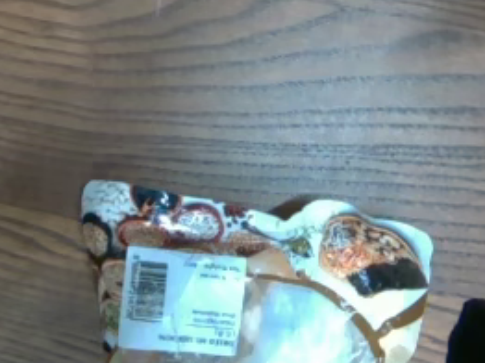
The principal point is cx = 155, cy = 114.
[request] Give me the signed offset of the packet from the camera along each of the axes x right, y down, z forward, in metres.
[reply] (0.042, 0.078, 0.246)
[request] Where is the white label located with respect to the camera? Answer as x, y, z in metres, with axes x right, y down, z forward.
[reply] (0.010, 0.069, 0.242)
